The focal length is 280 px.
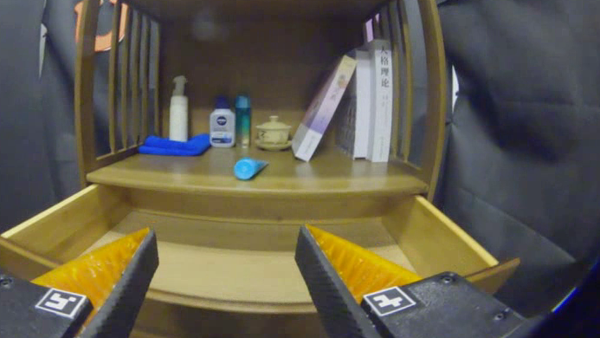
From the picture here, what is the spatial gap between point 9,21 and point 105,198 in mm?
1041

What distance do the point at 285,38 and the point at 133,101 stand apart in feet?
1.336

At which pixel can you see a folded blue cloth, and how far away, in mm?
(175,146), 497 mm

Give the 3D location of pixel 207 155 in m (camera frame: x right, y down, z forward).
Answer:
(-0.173, -0.027, 0.504)

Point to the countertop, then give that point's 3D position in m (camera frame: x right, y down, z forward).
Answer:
[362, 179], at (0.093, 0.021, 0.406)

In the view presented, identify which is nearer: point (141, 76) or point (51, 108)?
point (141, 76)

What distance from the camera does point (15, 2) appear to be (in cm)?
42.7

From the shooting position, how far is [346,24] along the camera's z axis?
0.634 metres

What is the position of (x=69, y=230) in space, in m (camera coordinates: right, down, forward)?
(-0.260, 0.101, 0.240)

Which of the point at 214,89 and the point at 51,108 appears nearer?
the point at 214,89

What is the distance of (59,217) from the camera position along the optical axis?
0.725ft

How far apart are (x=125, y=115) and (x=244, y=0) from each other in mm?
372

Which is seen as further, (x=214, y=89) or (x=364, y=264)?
(x=214, y=89)

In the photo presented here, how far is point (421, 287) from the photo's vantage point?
85 mm

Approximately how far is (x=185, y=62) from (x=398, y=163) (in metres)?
0.562

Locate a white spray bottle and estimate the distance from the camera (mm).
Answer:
[179, 110], 594 mm

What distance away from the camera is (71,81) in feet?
2.511

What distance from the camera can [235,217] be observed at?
0.454 m

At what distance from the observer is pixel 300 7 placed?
0.531 meters

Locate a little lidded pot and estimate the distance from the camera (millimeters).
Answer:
[273,133], 594 millimeters

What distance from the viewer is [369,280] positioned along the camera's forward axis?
0.338 feet
